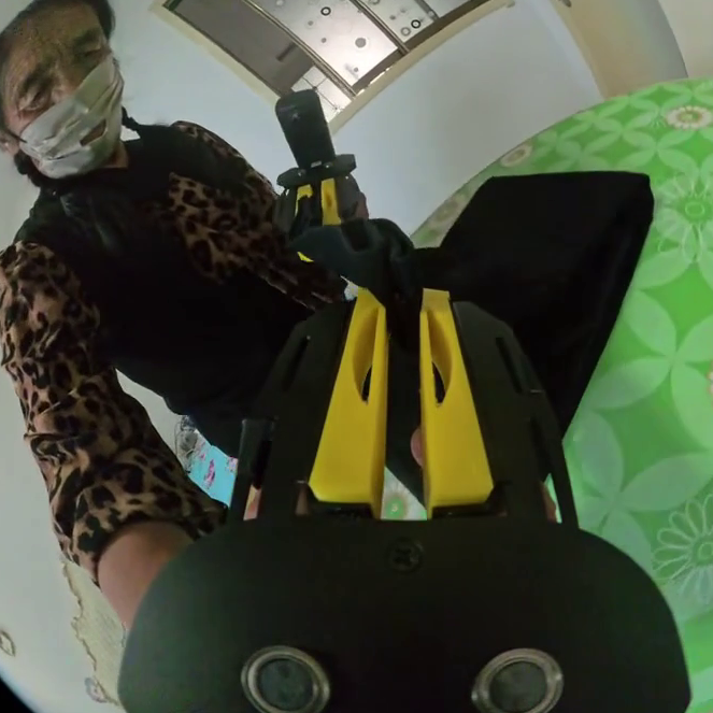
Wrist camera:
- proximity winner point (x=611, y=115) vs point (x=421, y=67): Point (x=611, y=115).
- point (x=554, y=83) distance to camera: 3.7 feet.
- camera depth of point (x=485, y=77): 4.0 feet.
